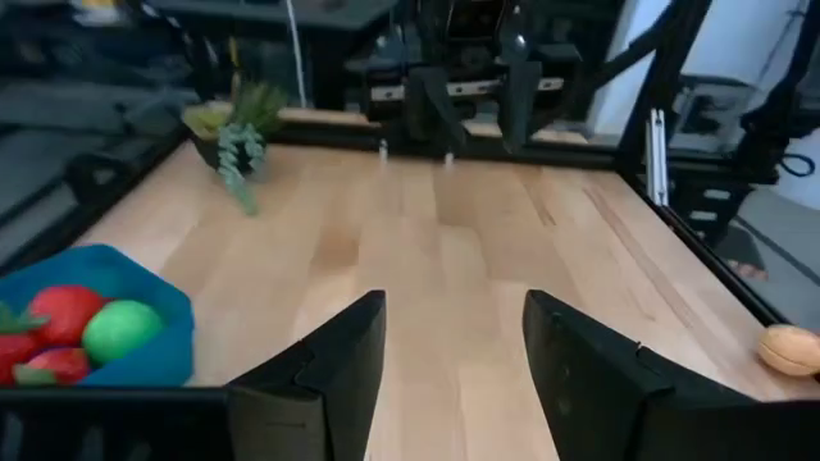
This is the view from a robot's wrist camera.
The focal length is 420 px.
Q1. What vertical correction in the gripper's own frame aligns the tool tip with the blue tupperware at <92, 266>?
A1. down by 7.8 cm

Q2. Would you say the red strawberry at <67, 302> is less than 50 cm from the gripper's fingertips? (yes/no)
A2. yes

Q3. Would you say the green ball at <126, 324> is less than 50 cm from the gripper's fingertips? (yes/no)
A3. yes

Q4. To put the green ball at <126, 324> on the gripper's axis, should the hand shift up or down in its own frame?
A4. down

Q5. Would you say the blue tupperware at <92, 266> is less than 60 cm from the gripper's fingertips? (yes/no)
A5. yes

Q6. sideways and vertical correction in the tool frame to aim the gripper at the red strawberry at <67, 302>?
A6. left by 25.3 cm and down by 8.7 cm

